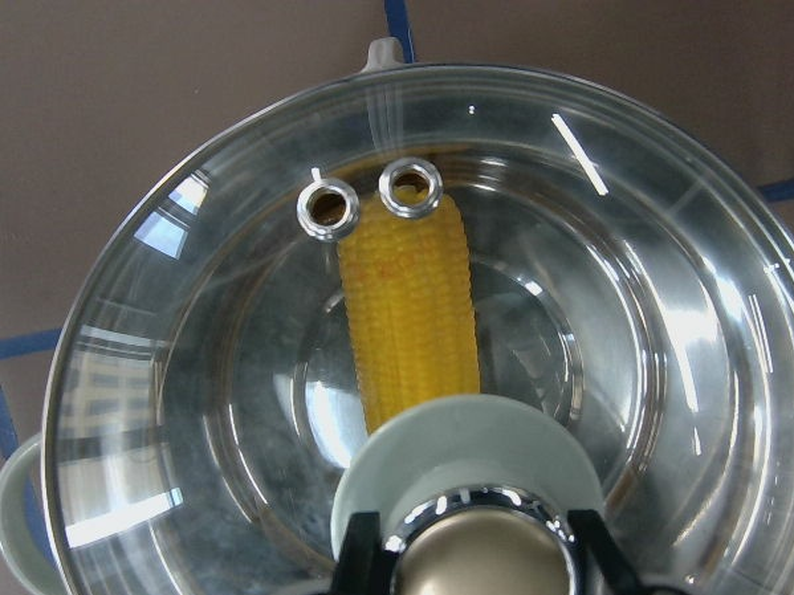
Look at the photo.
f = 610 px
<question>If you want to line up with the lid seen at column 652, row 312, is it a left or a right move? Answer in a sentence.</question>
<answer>From the hand's current position, the lid seen at column 652, row 312 is to the right.</answer>
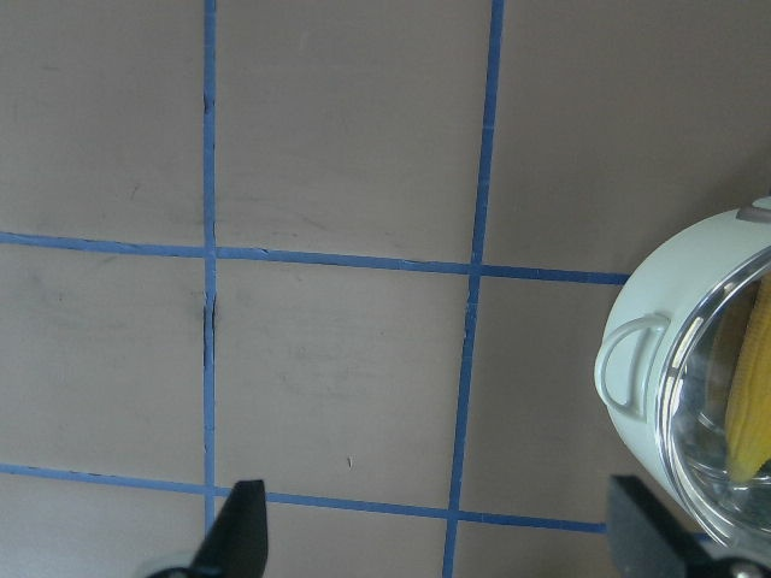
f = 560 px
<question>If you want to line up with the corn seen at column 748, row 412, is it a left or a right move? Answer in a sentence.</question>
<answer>From the hand's current position, the corn seen at column 748, row 412 is to the right.</answer>
